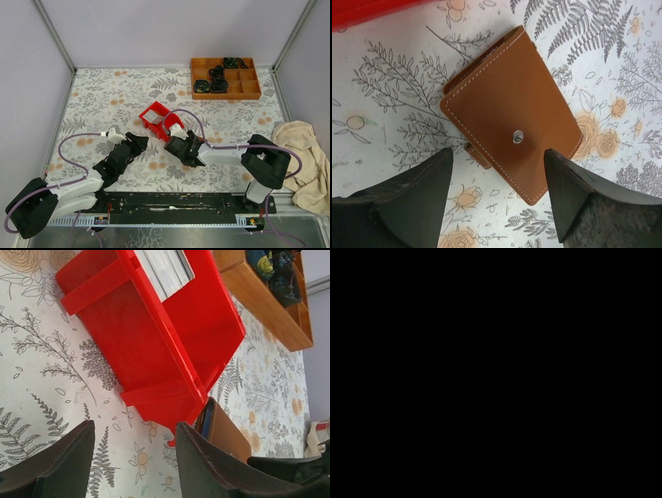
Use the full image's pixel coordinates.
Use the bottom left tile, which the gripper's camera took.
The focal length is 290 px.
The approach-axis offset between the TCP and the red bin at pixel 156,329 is 0.075 meters.
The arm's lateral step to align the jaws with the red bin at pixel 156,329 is 0.013 meters to the right.
